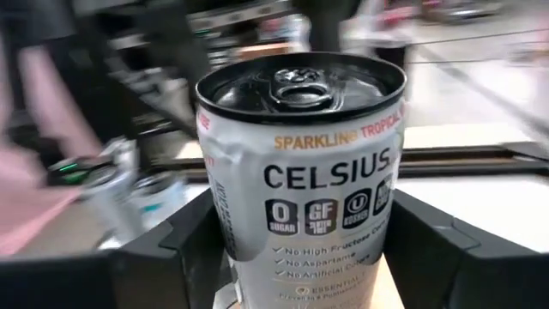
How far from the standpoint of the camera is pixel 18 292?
0.037m

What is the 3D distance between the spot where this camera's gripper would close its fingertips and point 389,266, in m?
0.038

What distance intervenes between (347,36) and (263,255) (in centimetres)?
14.6

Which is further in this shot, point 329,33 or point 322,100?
point 329,33

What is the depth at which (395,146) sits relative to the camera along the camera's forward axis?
0.067 meters

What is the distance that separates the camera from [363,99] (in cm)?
6.9

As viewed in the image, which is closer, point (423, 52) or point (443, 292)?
point (443, 292)

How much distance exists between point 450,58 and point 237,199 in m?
3.963

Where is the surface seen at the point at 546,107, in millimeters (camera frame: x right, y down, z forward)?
(2129, -355, 2148)

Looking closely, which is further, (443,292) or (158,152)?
(158,152)

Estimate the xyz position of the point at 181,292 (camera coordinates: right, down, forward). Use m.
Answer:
(-0.021, 0.032, 0.063)

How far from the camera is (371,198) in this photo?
69 mm

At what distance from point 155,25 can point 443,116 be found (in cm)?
258.0

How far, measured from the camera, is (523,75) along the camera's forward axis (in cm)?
268.3

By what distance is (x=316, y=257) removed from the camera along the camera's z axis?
0.074 metres

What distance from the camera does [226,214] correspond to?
77 millimetres

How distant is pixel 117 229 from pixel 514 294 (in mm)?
394

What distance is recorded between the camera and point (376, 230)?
0.077 meters

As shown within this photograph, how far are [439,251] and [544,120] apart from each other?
275.0 cm

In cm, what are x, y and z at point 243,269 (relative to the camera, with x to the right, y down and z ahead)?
(-0.9, 3.5, 8.5)

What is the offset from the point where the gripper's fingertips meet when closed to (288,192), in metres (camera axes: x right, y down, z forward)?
(-0.007, -0.009, -0.045)

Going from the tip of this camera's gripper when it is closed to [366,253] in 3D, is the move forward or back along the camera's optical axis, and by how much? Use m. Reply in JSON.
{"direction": "back", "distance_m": 0.030}

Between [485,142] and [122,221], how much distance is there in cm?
64.2

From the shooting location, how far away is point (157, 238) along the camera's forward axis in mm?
65

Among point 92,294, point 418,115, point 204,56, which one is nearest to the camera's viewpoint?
point 92,294

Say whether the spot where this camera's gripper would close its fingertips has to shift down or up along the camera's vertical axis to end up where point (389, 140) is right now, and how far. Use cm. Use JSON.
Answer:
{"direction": "up", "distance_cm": 2.1}

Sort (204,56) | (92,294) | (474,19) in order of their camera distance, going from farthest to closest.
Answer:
(474,19), (204,56), (92,294)
